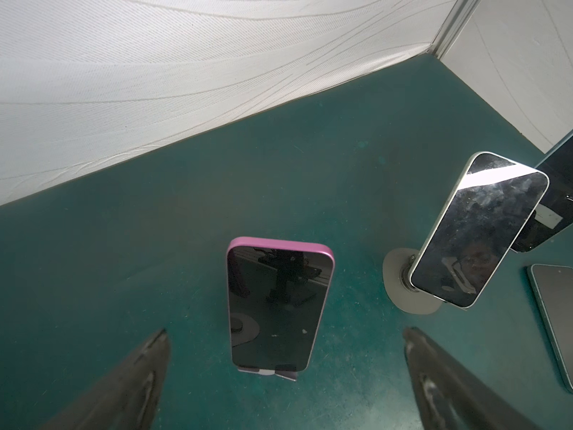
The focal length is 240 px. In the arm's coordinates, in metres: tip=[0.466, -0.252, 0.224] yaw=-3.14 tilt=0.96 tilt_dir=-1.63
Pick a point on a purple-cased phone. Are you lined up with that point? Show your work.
Purple-cased phone: pixel (279, 273)
Where the gripper would land if lowered vertically: (274, 344)
Gap right in the image ~ 0.000 m
Gap up in the image ~ 0.039 m
Image right, in the arm's axes = (cos(yaw), sin(yaw)) = (cos(-3.14), sin(-3.14)) = (-1.000, -0.002)
Image up, in the arm's axes = (-sin(yaw), cos(yaw)) = (0.002, -1.000)
Move = gap right * image right + gap up * image up = 0.000 * (-1.000, -0.002) + 0.039 * (0.002, -1.000) = (0.000, -0.039) m
Goal = tip + move = (0.466, -0.252) + (0.000, -0.039) = (0.466, -0.291) m
Length of the move = sqrt(0.000**2 + (-0.039)**2) = 0.039 m
Lined up (within 0.02 m)? 0.039 >= 0.02, so no
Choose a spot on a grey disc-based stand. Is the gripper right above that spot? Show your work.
Grey disc-based stand: pixel (413, 302)
Where the gripper would land if lowered vertically: (274, 344)
Gap right in the image ~ 0.184 m
Gap up in the image ~ 0.046 m
Image right, in the arm's axes = (cos(yaw), sin(yaw)) = (cos(-3.14), sin(-3.14)) = (-1.000, -0.002)
Image up, in the arm's axes = (-sin(yaw), cos(yaw)) = (0.002, -1.000)
Move = gap right * image right + gap up * image up = 0.184 * (-1.000, -0.002) + 0.046 * (0.002, -1.000) = (-0.184, -0.046) m
Goal = tip + move = (0.466, -0.252) + (-0.184, -0.046) = (0.282, -0.298) m
Length of the move = sqrt((-0.184)**2 + (-0.046)**2) = 0.190 m
Lined up (within 0.02 m)? 0.190 >= 0.02, so no
